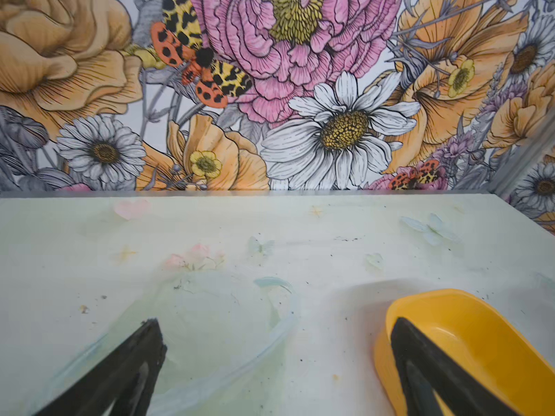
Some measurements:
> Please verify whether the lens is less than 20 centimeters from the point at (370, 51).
No
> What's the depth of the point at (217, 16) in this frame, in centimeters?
33.5
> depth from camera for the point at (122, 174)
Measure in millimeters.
452
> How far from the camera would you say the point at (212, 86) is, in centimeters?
39.0
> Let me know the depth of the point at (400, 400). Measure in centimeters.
23.2
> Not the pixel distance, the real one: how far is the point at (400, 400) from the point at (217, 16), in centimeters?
49.6
